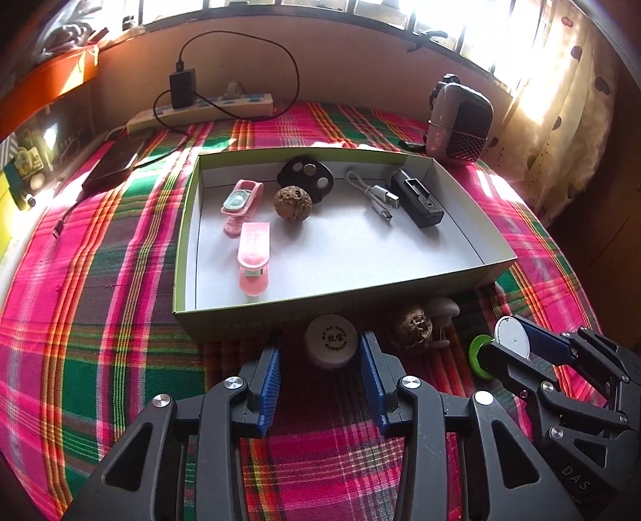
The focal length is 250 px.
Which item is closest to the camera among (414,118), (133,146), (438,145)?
(133,146)

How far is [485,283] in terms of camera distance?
172 mm

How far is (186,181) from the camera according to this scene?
202mm

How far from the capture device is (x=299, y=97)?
0.41 m

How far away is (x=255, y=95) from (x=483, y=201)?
39.8 centimetres

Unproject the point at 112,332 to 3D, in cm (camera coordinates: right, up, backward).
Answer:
(-12.9, -3.7, -11.0)

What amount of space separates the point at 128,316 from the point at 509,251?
28.5 centimetres

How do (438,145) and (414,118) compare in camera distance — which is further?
(414,118)

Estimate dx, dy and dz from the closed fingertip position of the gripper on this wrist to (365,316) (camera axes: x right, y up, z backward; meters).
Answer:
(0.026, 0.009, -0.011)

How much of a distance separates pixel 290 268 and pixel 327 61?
1.495 ft

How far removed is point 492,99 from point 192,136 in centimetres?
73.1

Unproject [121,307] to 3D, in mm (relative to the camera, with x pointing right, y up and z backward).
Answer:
(-129, -23, -121)

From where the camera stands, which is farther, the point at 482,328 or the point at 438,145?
the point at 438,145

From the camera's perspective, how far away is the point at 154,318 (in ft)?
0.40

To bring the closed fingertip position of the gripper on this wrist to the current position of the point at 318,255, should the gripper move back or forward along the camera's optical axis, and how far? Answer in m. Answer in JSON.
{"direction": "forward", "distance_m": 0.037}

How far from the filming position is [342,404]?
11.3 cm

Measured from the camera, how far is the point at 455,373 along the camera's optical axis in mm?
130

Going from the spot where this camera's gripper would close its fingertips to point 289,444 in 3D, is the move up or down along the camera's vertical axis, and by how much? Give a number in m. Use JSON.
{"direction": "down", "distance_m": 0.048}

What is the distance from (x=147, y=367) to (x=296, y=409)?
0.280 ft

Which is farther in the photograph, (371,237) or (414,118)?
(414,118)

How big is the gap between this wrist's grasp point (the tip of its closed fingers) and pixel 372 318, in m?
0.04

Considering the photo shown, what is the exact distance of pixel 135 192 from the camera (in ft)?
0.61

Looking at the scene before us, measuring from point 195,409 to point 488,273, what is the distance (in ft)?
0.63

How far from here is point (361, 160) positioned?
217mm

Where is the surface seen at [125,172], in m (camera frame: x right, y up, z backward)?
(-0.213, 0.110, -0.191)

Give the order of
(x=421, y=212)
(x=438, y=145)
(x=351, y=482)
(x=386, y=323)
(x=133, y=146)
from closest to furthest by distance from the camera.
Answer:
(x=351, y=482) → (x=386, y=323) → (x=421, y=212) → (x=133, y=146) → (x=438, y=145)

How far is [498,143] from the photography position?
53.7 centimetres
